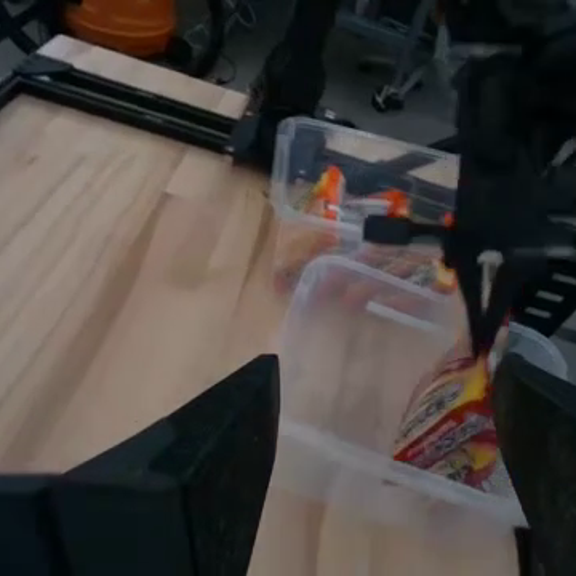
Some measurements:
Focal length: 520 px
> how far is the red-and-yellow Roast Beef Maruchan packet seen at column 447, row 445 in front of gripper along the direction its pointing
Roughly 24.7 cm
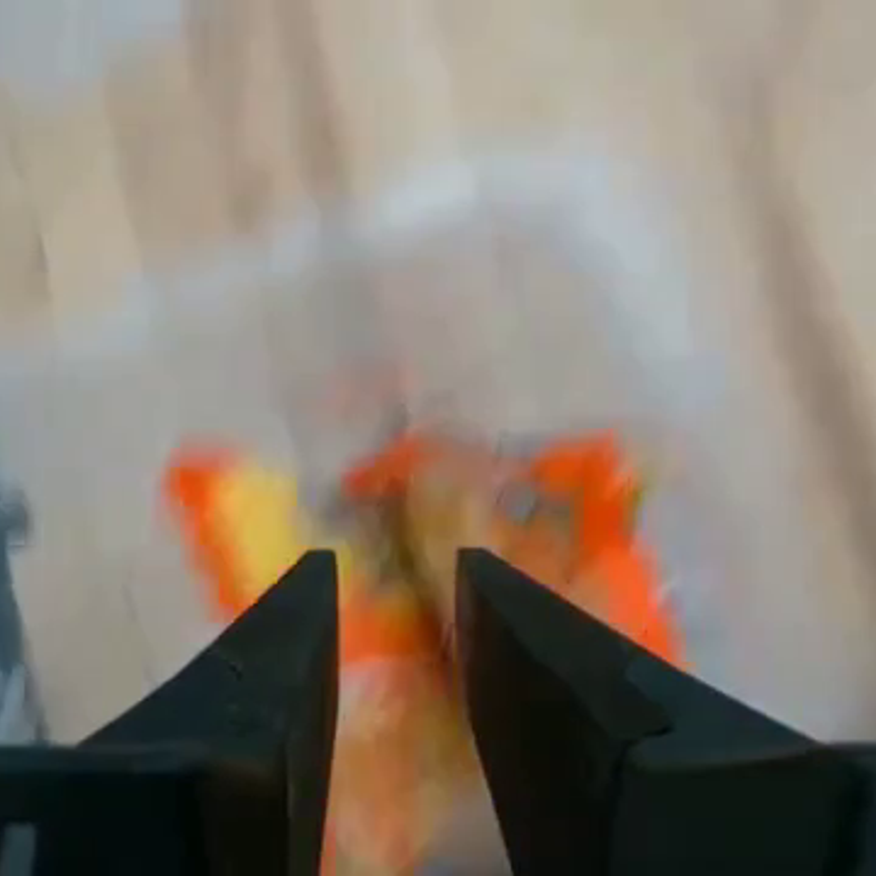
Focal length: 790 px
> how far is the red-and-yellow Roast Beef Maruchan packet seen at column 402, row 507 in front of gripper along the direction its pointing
Roughly 16.3 cm
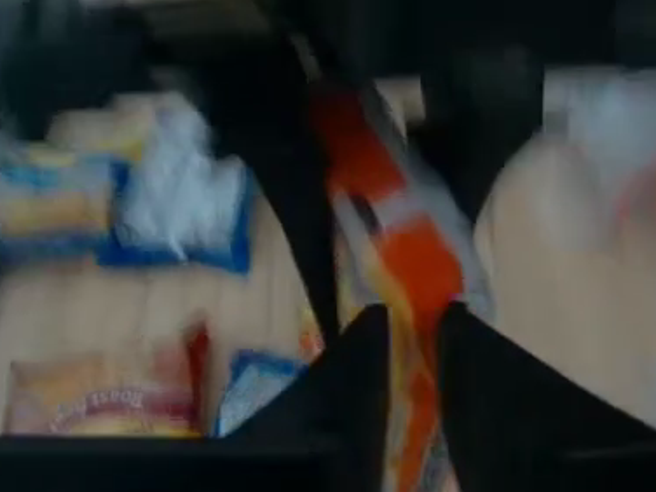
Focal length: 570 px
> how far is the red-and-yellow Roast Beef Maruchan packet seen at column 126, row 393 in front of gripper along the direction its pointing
Roughly 19.2 cm
